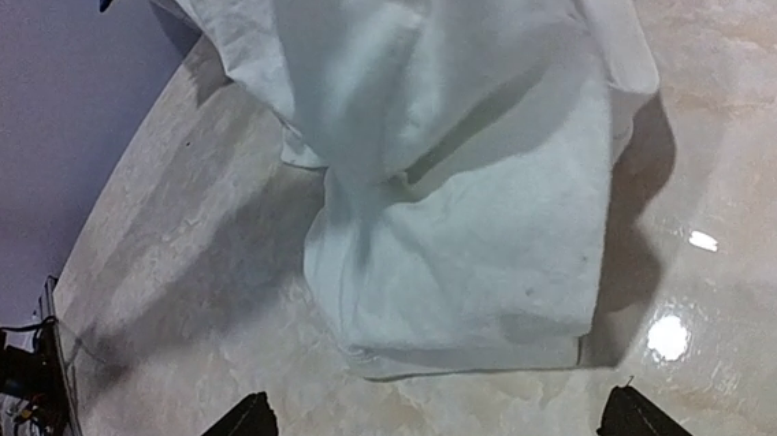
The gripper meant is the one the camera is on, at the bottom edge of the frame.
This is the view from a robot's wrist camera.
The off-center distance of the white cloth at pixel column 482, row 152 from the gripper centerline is 0.6 inches to the right.
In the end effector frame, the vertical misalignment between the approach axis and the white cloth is 1.4 inches up.
